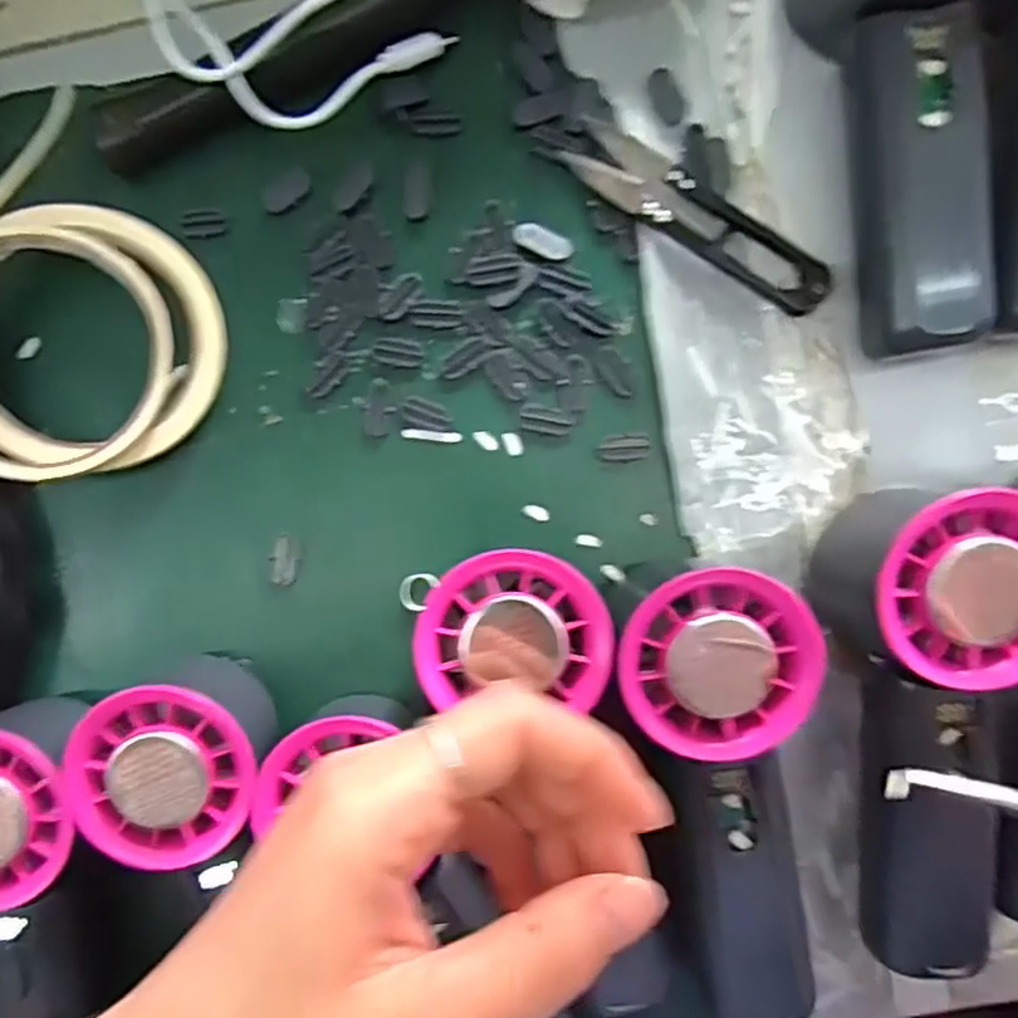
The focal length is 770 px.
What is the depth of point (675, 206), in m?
0.264
